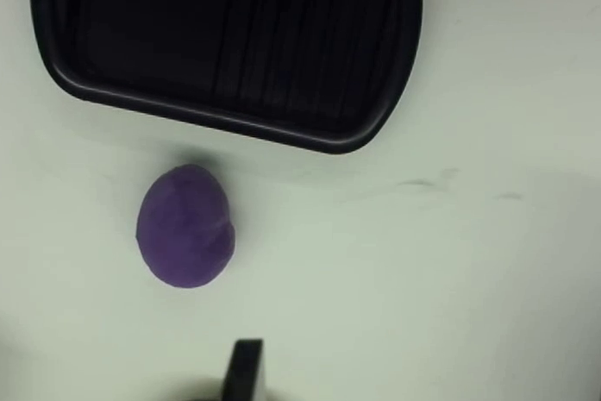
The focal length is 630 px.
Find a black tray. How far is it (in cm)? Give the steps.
Pixel: (260, 53)
Edge pixels: (45, 62), (412, 62)
Span in the image = 412 - 45 = 367 px
Actual span: about 25.6 cm
Depth = focal length * actual span / span in the image = 630 * 25.6 / 367 = 43.9 cm
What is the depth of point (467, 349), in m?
0.515
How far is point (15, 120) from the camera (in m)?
0.474
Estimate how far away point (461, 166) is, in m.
0.477
